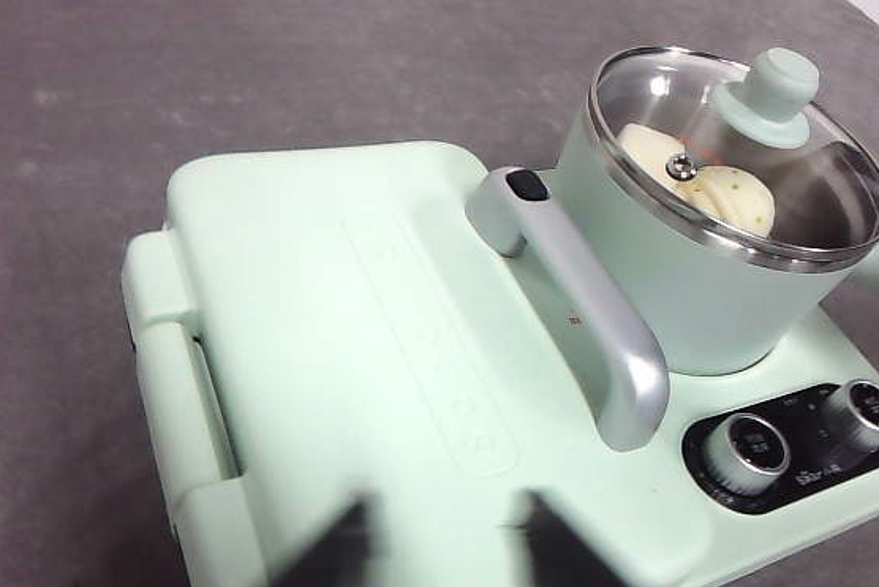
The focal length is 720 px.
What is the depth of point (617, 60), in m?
0.37
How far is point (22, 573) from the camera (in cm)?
29.2
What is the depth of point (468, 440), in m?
0.28
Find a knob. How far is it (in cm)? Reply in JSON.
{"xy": [745, 450], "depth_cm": 32.3}
